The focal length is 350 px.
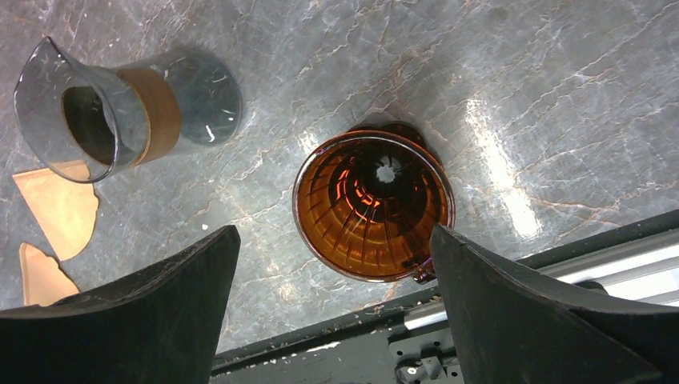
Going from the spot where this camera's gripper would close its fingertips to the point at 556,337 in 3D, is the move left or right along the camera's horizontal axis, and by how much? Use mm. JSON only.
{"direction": "right", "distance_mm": 43}

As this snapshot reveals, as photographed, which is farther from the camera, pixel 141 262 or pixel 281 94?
pixel 141 262

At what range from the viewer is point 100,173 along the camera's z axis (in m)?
0.216

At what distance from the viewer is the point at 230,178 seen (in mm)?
338

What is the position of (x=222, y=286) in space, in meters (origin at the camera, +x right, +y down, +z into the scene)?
(-0.043, 0.035, 0.127)

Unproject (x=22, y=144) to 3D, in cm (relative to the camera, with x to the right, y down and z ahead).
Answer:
(-36.1, -5.5, 39.0)

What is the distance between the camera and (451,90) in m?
0.262

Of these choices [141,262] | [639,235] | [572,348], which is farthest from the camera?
[141,262]

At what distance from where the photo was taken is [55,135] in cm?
21.6

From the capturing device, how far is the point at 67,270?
1.471ft

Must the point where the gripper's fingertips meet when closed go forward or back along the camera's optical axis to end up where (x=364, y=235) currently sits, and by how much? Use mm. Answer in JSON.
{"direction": "forward", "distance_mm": 117}

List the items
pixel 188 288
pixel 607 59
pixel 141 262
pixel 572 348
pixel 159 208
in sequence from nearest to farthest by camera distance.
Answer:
pixel 572 348 → pixel 188 288 → pixel 607 59 → pixel 159 208 → pixel 141 262

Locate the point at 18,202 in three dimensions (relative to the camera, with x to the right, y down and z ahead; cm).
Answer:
(-39.8, 1.3, 42.6)

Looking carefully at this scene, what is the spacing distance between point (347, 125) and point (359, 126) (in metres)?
0.010

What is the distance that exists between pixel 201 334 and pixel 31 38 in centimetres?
39.8

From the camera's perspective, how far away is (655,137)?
0.789 ft

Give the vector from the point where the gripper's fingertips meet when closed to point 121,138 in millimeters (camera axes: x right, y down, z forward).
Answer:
(-124, -49, 49)

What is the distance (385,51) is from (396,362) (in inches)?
11.98

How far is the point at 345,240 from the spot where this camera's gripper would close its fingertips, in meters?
0.112

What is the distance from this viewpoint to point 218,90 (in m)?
0.307

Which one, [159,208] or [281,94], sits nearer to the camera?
[281,94]

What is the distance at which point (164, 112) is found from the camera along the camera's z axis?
8.98 inches

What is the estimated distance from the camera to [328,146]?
8.47 inches

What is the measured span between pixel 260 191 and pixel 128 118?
0.483ft

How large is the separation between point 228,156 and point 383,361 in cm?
26.8

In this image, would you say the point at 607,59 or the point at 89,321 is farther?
the point at 607,59

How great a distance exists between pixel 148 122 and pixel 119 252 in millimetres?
269
